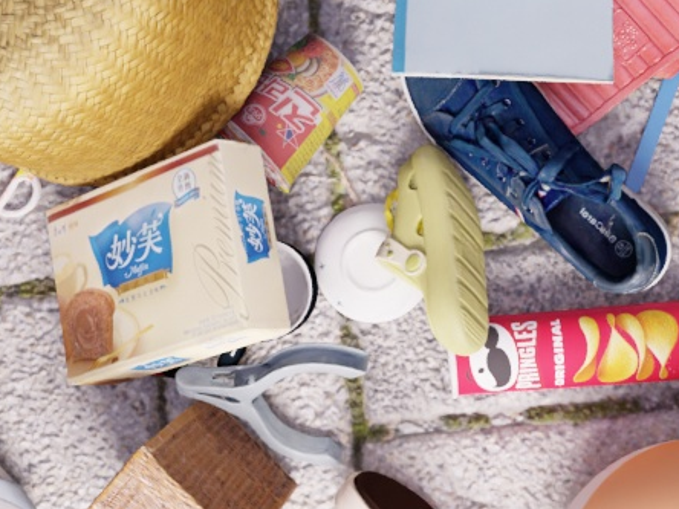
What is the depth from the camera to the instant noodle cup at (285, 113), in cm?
118.7
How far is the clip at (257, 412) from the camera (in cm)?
114.9
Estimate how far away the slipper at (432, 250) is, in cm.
116.6
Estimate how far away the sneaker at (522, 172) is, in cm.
114.8
